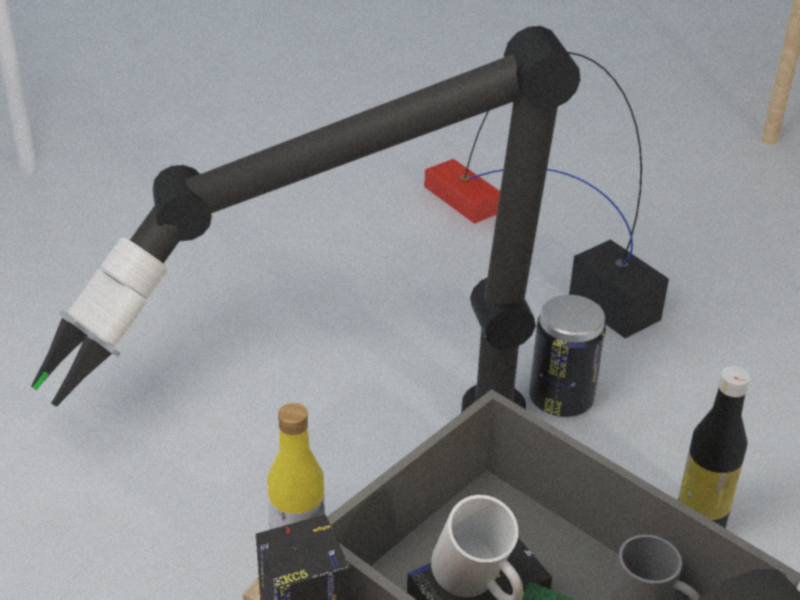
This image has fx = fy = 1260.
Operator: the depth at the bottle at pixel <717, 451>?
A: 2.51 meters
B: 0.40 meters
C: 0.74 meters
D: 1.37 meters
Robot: D
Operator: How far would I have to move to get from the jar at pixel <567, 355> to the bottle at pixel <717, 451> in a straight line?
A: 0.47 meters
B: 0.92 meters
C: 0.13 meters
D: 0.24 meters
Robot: D
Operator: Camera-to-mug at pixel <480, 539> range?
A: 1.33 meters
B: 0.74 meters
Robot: A
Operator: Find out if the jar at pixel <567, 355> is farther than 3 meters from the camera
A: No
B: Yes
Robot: A
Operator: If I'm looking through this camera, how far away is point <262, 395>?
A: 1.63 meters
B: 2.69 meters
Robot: A
